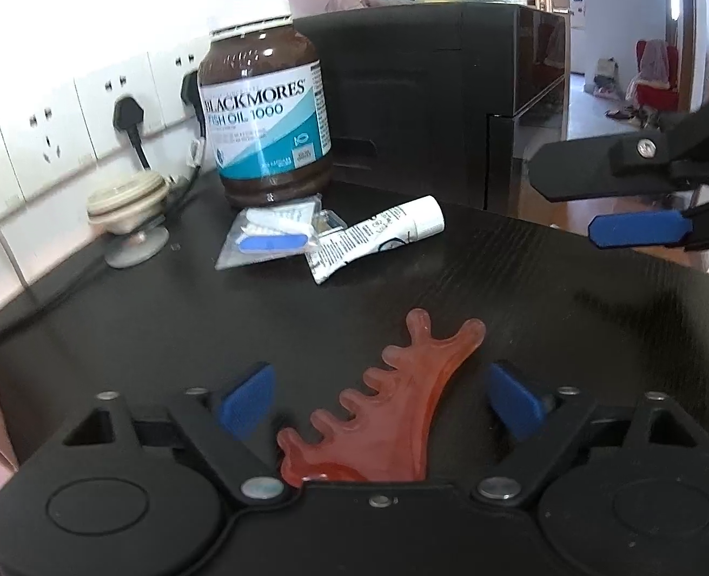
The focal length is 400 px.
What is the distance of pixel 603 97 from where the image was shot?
3501 millimetres

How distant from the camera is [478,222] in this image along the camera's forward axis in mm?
260

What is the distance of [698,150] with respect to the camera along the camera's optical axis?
2.74 inches

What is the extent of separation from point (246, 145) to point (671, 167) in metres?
0.263

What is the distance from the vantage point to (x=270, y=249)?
9.54 inches

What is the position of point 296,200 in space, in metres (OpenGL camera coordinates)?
(-0.043, 0.063, -0.287)

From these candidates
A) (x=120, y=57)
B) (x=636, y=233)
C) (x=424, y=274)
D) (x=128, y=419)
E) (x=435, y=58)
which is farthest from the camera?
(x=120, y=57)

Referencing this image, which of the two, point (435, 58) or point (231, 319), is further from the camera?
point (435, 58)

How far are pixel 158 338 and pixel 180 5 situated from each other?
0.359 metres

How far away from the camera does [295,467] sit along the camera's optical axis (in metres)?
0.131

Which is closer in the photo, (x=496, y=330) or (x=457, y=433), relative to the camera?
(x=457, y=433)

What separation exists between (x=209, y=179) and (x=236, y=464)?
0.380 metres

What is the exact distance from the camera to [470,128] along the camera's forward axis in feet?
0.938

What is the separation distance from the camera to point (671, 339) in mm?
154

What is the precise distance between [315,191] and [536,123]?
0.714 ft

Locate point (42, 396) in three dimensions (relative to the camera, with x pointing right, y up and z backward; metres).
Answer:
(-0.181, -0.064, -0.177)

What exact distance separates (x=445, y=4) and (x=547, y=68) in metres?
0.169

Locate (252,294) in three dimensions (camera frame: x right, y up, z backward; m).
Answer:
(-0.059, -0.004, -0.229)

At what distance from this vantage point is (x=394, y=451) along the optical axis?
5.21 inches

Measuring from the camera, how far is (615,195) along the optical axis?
0.096 metres

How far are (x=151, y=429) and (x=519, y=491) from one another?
0.250 ft

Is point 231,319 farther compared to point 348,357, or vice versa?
point 231,319

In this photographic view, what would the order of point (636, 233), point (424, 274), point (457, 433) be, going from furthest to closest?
point (424, 274) > point (636, 233) > point (457, 433)
